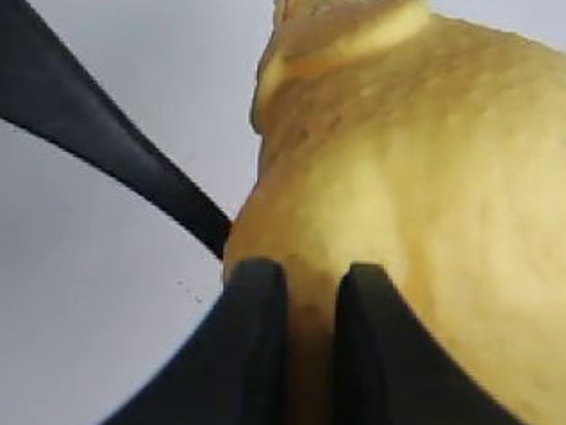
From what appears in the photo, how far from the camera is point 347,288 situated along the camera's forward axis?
108mm

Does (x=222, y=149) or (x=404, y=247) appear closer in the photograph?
(x=404, y=247)

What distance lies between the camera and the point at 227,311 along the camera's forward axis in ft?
0.332

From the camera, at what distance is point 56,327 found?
418mm

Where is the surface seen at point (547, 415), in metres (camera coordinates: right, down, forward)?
(0.041, 0.031, 0.140)

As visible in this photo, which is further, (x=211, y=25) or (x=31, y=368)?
(x=211, y=25)

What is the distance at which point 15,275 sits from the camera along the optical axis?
425mm

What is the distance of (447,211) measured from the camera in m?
0.133

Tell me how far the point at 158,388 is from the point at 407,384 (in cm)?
2.4

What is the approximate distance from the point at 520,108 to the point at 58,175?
34.2 cm

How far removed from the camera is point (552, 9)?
50.5 centimetres

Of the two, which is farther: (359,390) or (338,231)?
(338,231)

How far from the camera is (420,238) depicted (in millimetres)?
132

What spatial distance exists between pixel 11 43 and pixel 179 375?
0.110 meters

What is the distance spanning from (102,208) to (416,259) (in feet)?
1.075

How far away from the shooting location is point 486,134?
0.136 metres

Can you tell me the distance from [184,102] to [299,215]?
0.345m

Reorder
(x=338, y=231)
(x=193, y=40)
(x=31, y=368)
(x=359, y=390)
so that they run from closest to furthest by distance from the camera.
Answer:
(x=359, y=390), (x=338, y=231), (x=31, y=368), (x=193, y=40)

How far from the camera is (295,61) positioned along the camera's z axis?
0.160 meters

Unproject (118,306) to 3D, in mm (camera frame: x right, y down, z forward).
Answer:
(-77, 44, 423)

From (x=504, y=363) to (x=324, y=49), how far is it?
0.061 metres

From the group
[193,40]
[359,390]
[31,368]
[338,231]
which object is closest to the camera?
[359,390]

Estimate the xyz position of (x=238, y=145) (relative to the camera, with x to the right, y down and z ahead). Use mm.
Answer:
(-23, -35, 459)
